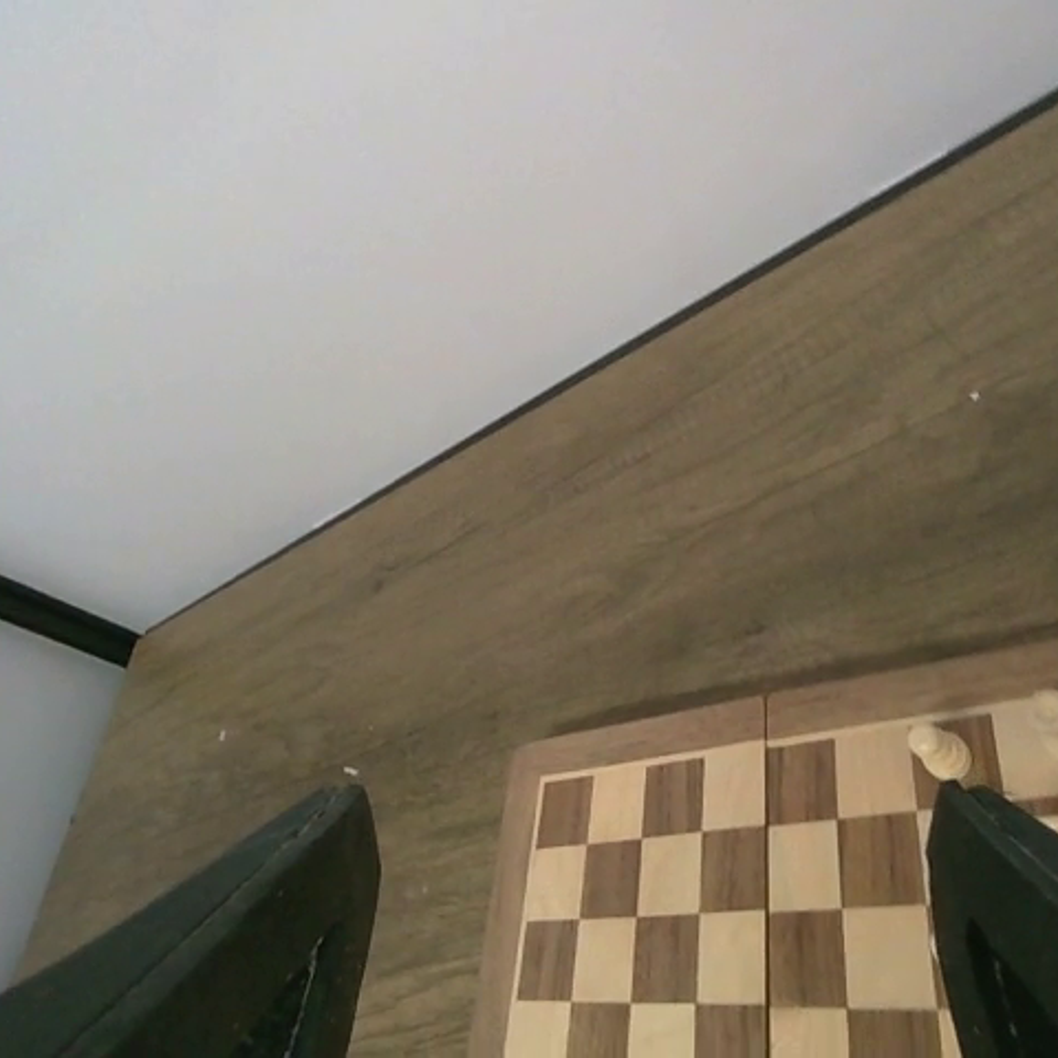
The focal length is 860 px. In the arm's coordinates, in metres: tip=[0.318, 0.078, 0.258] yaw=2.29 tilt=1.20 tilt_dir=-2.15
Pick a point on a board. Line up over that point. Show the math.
Board: pixel (721, 893)
Where the gripper would land: right of the picture
Offset right in the picture ≈ -0.120 m
Offset up in the picture ≈ 0.064 m
Picture right, in the arm's axes = (cos(yaw), sin(yaw)) = (cos(2.29), sin(2.29)) = (-0.659, 0.752)
Picture up, in the arm's axes = (-sin(yaw), cos(yaw)) = (-0.752, -0.659)
Move = offset right × picture right + offset up × picture up = -0.120 × (-0.659, 0.752) + 0.064 × (-0.752, -0.659) = (0.031, -0.132) m
Goal = tip + move = (0.318, 0.078) + (0.031, -0.132) = (0.349, -0.054) m
Length of the move = √(0.031² + (-0.132)²) = 0.136 m
Already lined up (within 0.02 m)? 0.136 ≥ 0.02, so no
